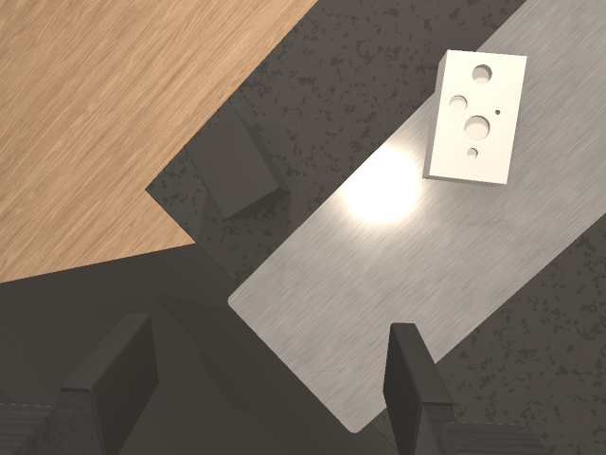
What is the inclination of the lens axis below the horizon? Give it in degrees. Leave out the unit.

84

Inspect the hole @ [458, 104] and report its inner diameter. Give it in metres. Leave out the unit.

0.02

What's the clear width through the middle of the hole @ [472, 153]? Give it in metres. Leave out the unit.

0.01

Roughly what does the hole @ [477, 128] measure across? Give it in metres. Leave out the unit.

0.03

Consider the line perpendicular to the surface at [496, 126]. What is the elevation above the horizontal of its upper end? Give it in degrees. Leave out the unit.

90

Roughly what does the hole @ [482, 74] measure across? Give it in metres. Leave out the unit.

0.02

